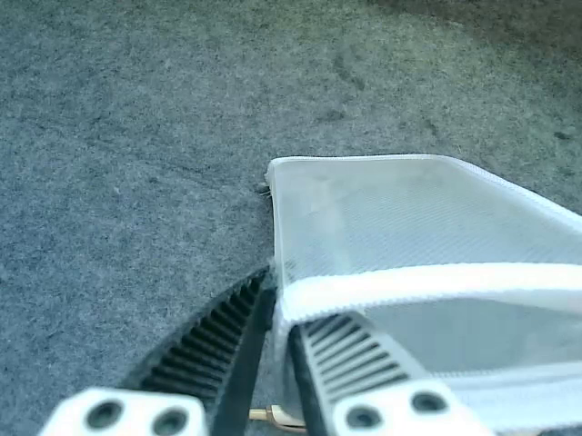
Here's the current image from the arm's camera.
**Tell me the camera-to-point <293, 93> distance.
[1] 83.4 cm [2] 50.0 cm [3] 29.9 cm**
3

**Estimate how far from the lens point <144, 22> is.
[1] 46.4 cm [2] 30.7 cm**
2

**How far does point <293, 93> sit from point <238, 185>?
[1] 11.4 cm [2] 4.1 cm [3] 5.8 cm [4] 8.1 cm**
4

